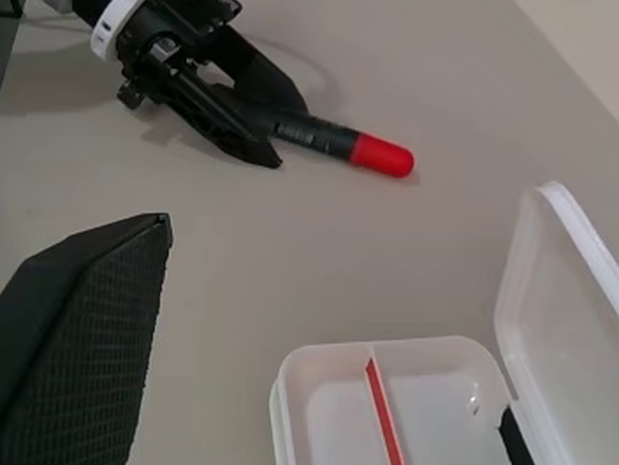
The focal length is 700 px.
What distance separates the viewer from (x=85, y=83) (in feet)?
1.30

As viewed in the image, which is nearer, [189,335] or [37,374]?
[37,374]

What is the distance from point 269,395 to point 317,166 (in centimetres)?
14.6

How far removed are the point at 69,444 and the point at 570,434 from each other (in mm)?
208

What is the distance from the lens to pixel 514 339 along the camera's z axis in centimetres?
26.7

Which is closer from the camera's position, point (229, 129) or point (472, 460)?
point (472, 460)

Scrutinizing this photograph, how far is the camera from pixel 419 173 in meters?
0.38

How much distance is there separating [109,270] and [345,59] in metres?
0.41

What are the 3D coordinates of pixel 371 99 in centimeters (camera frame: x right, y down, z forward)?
(3.9, -8.4, 42.9)

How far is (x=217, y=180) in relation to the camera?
354mm

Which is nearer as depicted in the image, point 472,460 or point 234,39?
point 472,460

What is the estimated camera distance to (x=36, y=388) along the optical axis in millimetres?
64

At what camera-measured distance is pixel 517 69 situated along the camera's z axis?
0.49 metres

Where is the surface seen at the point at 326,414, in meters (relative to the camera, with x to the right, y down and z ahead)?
(0.007, 0.067, 0.262)

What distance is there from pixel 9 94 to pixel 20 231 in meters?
0.10

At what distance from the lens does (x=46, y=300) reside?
0.235ft

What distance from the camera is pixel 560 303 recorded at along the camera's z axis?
0.23m
